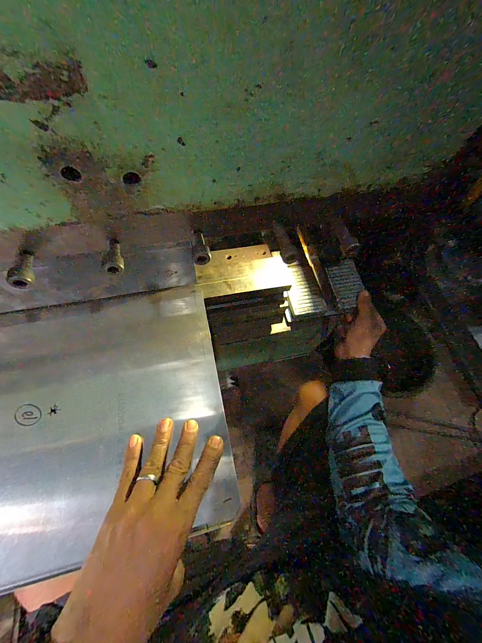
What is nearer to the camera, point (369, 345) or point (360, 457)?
point (360, 457)

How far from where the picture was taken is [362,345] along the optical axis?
439 millimetres

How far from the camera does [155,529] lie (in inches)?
7.87

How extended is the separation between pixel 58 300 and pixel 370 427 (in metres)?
0.499

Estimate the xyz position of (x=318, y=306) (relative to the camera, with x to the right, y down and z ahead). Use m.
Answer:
(0.145, -0.028, 0.453)

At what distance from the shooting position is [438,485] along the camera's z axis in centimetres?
34.6

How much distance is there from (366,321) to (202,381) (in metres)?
0.312

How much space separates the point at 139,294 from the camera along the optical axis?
1.223ft

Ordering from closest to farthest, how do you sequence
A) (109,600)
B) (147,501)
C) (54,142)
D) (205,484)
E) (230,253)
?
(54,142)
(109,600)
(147,501)
(205,484)
(230,253)

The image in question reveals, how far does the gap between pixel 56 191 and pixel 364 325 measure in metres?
0.455

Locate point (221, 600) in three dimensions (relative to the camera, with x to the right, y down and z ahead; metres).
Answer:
(-0.027, 0.397, 0.346)

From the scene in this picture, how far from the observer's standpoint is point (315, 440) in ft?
1.424

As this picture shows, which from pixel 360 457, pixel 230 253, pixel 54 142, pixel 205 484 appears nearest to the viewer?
pixel 54 142

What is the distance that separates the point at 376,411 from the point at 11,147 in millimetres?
506

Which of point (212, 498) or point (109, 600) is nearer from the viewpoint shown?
point (109, 600)

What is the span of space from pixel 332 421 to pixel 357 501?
0.112 metres

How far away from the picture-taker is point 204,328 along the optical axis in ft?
1.167

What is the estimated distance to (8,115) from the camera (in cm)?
13.2

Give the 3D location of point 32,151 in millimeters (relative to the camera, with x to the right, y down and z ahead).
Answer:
(-127, -104, 148)

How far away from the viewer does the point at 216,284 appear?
1.290 feet

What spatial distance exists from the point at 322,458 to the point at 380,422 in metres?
0.112

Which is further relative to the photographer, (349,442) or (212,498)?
(349,442)

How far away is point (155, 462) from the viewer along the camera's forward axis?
251mm
